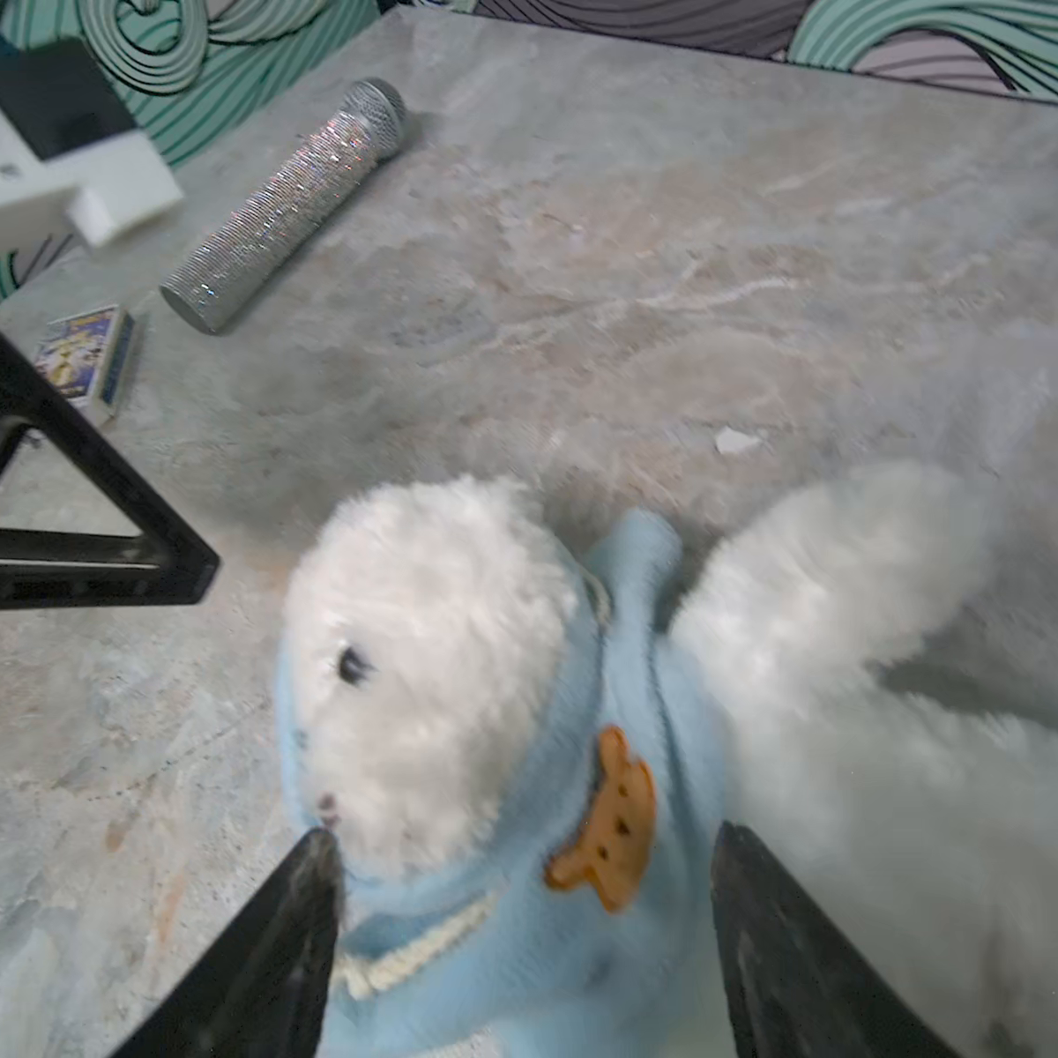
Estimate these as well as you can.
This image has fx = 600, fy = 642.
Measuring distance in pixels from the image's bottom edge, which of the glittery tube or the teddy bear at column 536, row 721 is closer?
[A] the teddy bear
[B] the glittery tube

A

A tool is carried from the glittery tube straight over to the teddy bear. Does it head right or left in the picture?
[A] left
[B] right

B

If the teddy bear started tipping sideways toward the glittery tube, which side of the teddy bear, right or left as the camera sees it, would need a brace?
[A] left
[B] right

A

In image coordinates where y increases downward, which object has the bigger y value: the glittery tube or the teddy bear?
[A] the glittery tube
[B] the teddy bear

B

